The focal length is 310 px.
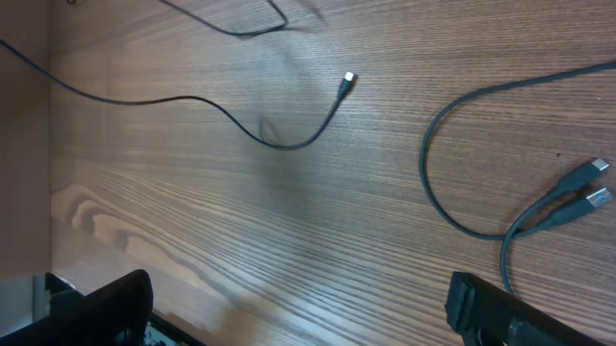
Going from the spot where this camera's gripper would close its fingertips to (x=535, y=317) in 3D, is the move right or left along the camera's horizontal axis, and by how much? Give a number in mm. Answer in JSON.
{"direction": "right", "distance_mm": 49}

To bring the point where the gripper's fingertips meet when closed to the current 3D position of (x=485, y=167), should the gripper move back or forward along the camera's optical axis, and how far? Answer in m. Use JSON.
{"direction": "forward", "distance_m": 0.169}

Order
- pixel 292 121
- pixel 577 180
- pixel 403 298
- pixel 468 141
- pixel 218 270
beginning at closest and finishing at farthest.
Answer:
pixel 577 180, pixel 468 141, pixel 403 298, pixel 292 121, pixel 218 270

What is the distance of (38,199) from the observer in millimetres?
713

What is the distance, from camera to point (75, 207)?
0.67 m

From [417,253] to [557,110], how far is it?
16.4 centimetres

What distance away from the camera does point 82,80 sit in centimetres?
62.5

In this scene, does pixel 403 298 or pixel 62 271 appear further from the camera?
pixel 62 271

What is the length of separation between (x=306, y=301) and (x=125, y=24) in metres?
0.54

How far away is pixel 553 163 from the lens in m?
0.24

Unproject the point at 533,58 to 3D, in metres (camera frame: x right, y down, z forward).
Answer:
(0.180, -0.090, 0.243)

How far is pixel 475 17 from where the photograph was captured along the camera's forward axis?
0.26 m

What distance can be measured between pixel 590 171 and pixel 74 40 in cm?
83.8

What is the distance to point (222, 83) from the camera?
41.9cm

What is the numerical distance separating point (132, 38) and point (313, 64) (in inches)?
14.55

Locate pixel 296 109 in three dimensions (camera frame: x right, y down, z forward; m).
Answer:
(-0.009, -0.073, 0.360)

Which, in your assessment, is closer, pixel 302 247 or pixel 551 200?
pixel 551 200

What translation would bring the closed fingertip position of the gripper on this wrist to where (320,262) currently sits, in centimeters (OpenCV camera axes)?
(1.8, 6.8, 25.8)

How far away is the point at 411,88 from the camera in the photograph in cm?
29.2

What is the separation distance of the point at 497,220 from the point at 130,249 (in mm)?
572

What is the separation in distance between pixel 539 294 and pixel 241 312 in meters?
0.34

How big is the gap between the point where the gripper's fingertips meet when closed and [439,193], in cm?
22.6

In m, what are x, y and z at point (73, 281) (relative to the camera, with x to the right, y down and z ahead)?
(-0.519, 0.244, 0.693)

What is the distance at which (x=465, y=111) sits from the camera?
269mm

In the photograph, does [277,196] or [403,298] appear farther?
[277,196]

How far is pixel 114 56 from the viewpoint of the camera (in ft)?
1.83

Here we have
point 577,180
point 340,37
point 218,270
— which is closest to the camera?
point 577,180
